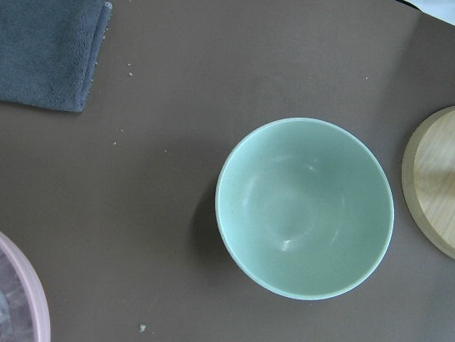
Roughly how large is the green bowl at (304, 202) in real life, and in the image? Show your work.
True span ~ 13.3 cm
Edge pixels: (304, 118), (304, 299)
Span in pixels = 299 - 118 = 181 px
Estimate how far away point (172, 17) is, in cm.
38.3
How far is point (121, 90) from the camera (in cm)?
36.2
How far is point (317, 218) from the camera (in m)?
0.33
